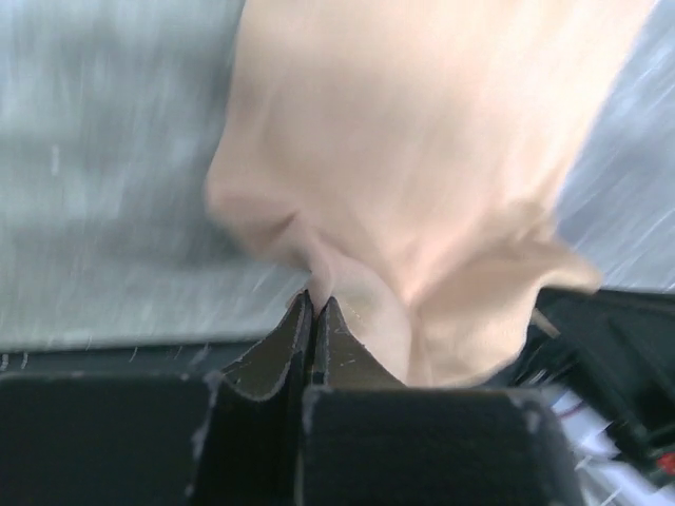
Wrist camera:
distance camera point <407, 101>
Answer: 18 centimeters
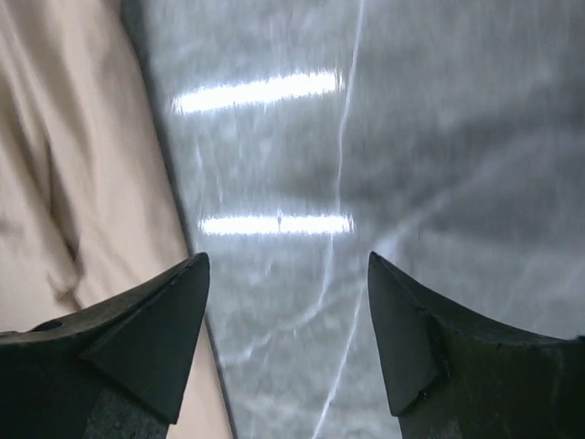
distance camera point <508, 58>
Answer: 13 centimeters
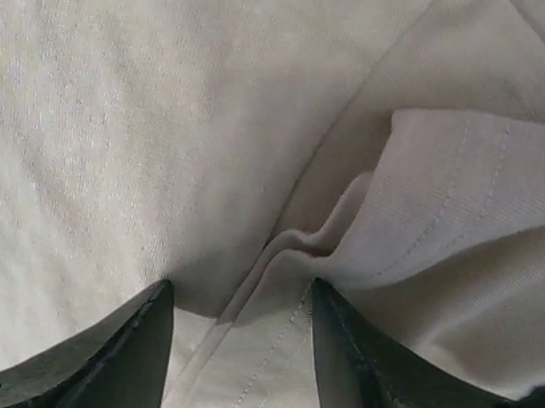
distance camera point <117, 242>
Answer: 15 centimeters
